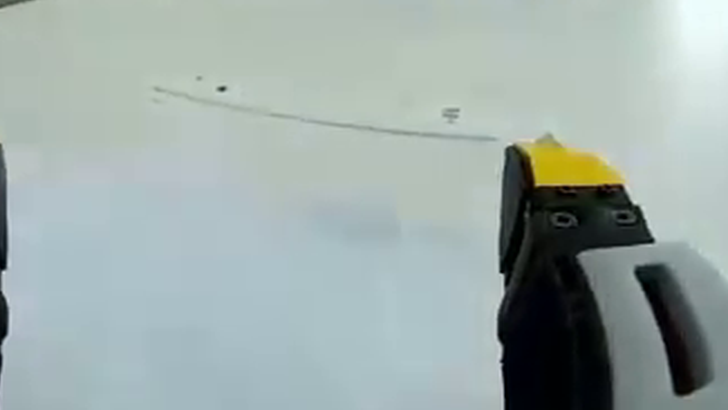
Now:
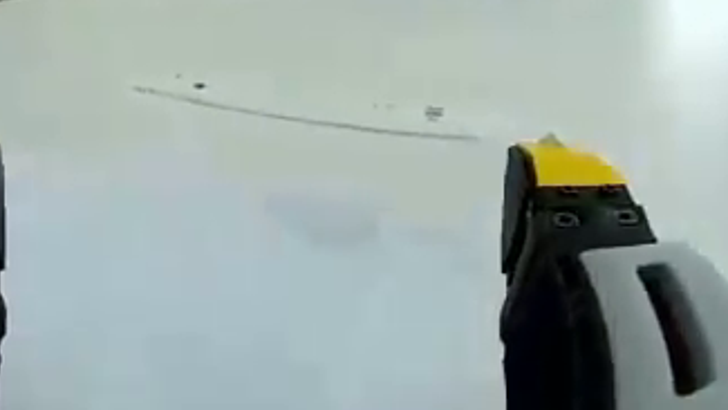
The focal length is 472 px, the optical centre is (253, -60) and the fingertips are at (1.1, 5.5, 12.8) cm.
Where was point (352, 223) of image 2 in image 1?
[361, 225]
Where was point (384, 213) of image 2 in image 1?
[394, 215]
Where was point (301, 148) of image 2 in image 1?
[320, 149]
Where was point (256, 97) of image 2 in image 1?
[275, 99]
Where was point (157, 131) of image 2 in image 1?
[169, 132]
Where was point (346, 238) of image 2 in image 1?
[354, 239]
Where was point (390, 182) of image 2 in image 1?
[409, 181]
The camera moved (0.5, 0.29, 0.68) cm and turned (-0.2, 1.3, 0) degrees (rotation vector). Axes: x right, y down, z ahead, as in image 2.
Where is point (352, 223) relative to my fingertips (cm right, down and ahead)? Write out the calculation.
In image 1: (361, 225)
Lens distortion: too large to triangulate
Estimated depth ≈ 20.7 cm
Right of the camera ≈ 5.1 cm
Down from the camera ≈ 14.6 cm
From the fingertips = (right, down, depth) − fingertips = (5.1, 14.6, 20.7) − (1.1, 5.5, 12.8) = (4.0, 9.1, 7.9) cm
Between the fingers? no
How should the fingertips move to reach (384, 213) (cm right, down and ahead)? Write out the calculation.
In image 1: (394, 215)
Lens distortion: too large to triangulate
Estimated depth ≈ 21.2 cm
Right of the camera ≈ 6.9 cm
Down from the camera ≈ 14.5 cm
From the fingertips = (right, down, depth) − fingertips = (6.9, 14.5, 21.2) − (1.1, 5.5, 12.8) = (5.8, 9.0, 8.4) cm
Between the fingers? no
